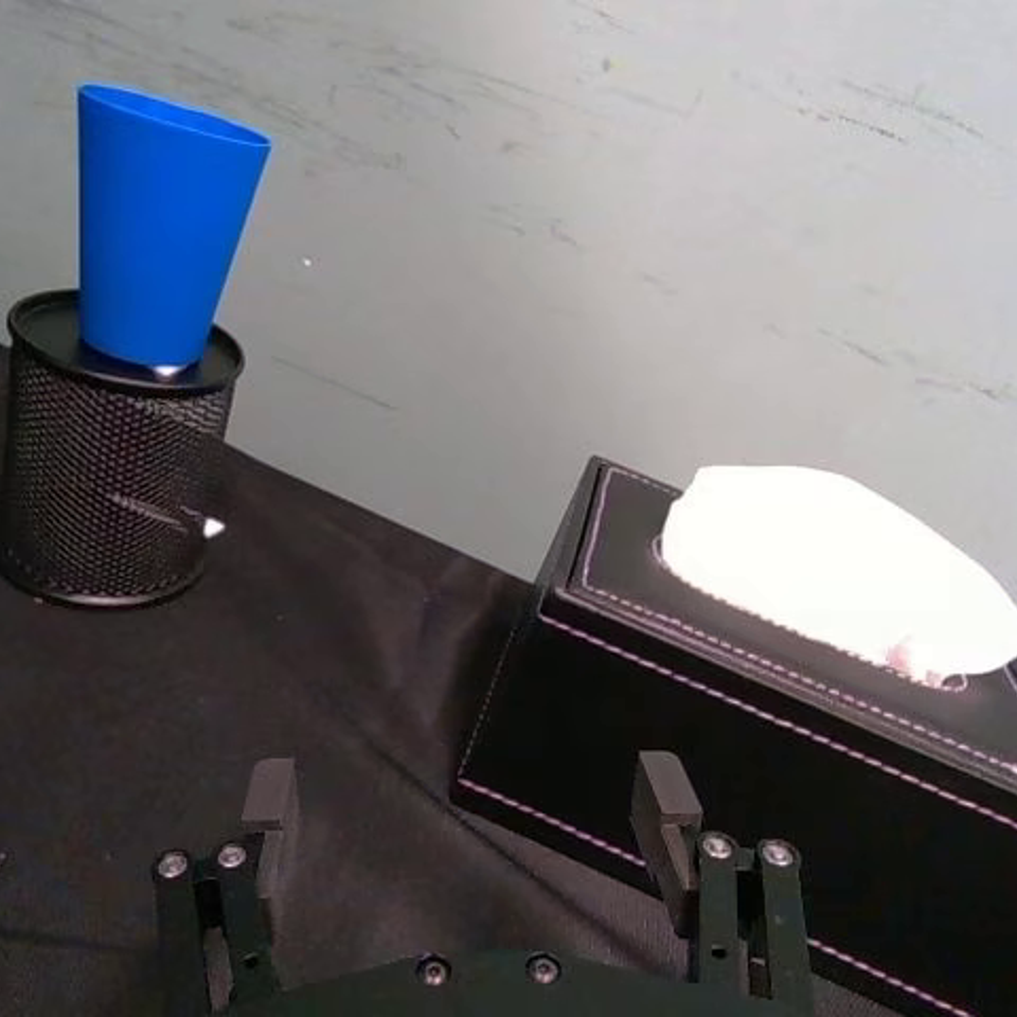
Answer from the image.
Physically, the blue cup is about ninety-two millimetres in length.
The true width of the blue cup is fifty millimetres.
The camera sees the black tissue box at a depth of two hundred forty-four millimetres.
Going straight from the blue cup near [168, 179] to the black tissue box near [931, 804] covers two hundred ninety-seven millimetres.
